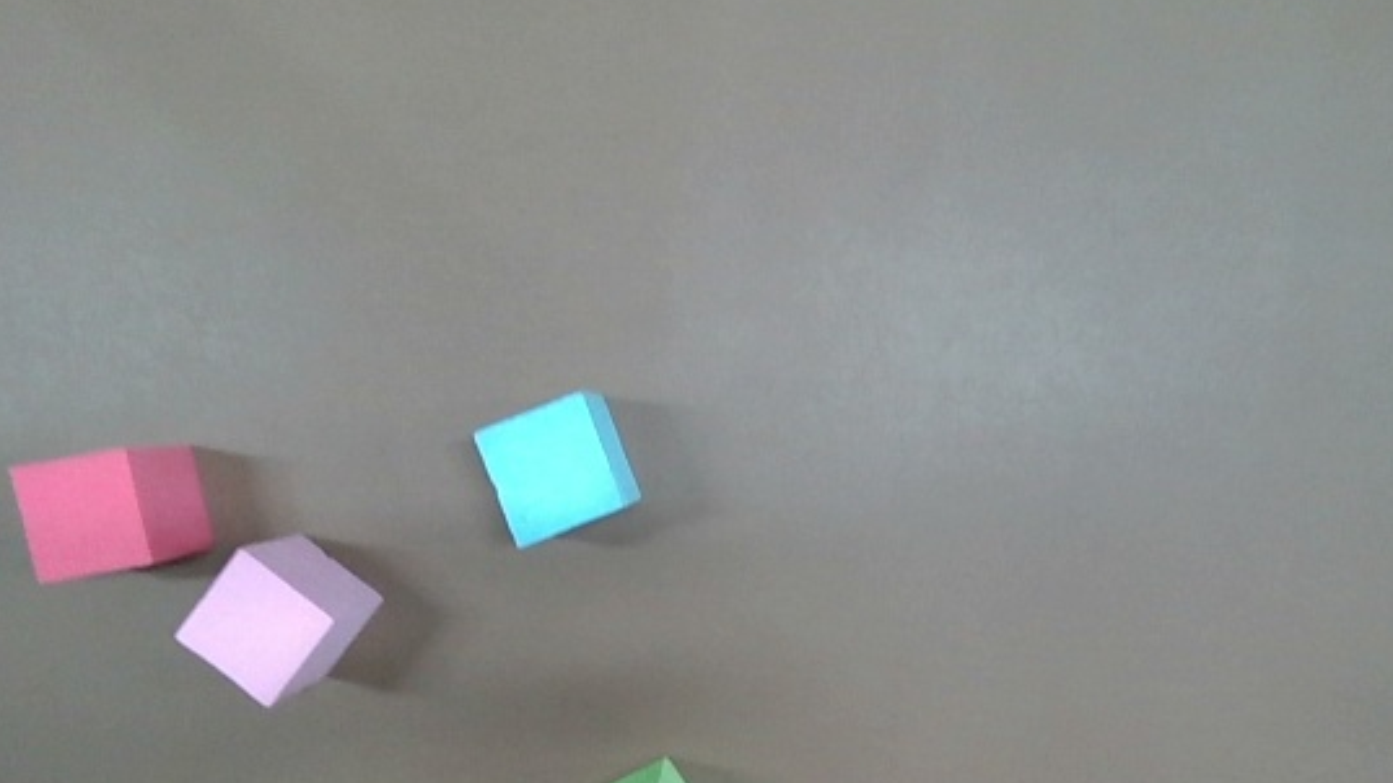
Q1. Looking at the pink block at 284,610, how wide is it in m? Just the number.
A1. 0.073

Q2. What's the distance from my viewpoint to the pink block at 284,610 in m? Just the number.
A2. 0.500

